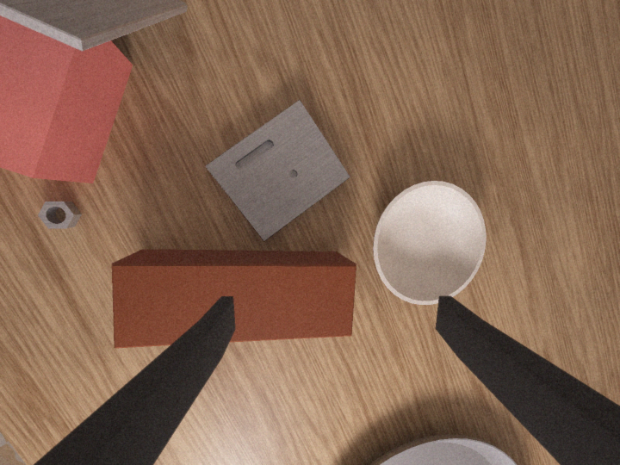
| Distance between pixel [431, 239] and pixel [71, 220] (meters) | 0.247 |
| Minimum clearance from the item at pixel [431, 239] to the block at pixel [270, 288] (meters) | 0.020 |
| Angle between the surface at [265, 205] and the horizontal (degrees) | 0 |
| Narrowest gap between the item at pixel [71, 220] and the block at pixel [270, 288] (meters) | 0.040 |
